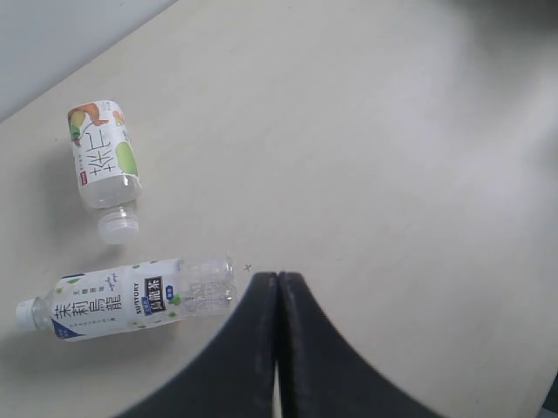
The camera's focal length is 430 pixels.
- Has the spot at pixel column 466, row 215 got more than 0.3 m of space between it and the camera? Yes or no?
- Yes
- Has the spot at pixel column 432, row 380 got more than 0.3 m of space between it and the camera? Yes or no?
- Yes
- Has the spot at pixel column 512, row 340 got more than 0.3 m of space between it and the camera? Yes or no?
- Yes
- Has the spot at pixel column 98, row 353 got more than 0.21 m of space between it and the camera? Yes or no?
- Yes
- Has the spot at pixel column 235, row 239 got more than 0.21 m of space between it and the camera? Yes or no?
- Yes
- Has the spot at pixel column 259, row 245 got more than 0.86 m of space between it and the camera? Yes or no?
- No
